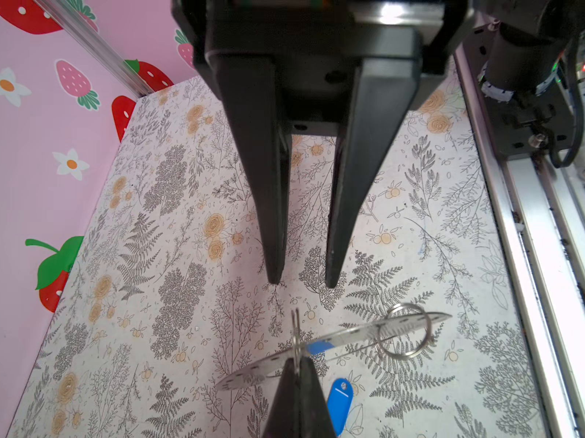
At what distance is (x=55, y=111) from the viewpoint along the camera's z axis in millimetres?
546

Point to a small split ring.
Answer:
(429, 334)

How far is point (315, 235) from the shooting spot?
1.057 ft

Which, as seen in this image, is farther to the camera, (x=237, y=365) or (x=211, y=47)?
(x=237, y=365)

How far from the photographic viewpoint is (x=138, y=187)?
523mm

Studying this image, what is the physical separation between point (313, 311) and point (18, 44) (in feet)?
2.395

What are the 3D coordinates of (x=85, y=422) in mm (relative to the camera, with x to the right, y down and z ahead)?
(-295, 273, 347)

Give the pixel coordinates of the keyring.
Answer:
(339, 403)

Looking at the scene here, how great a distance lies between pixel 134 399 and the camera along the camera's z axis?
33.1cm

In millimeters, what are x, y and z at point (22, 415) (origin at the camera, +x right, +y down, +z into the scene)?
(-443, 302, 400)

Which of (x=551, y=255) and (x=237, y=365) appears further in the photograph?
(x=237, y=365)

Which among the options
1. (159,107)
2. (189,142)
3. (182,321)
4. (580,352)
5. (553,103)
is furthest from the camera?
(159,107)

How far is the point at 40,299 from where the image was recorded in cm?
48.3

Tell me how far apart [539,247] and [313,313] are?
0.770 ft

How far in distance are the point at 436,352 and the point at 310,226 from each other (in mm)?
190

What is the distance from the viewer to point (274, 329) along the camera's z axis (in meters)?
0.294

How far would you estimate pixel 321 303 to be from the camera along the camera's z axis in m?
0.285

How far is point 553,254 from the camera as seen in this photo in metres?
0.221

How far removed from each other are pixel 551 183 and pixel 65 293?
0.756 m
